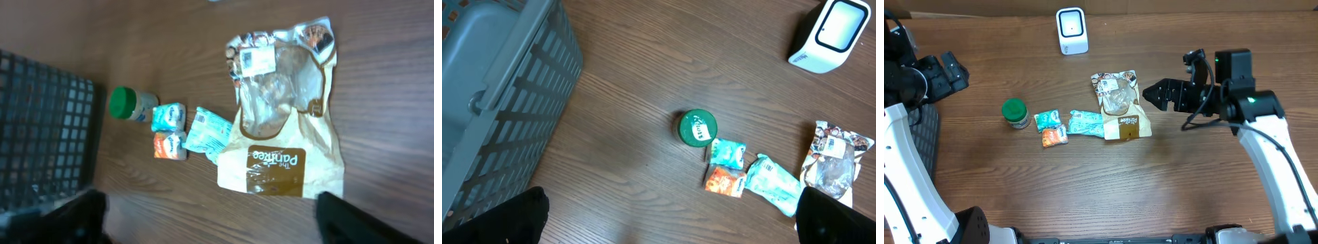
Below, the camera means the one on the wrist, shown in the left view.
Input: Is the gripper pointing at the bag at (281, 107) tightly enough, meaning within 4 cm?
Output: No.
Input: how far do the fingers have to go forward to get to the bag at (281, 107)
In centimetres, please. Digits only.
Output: 19.5
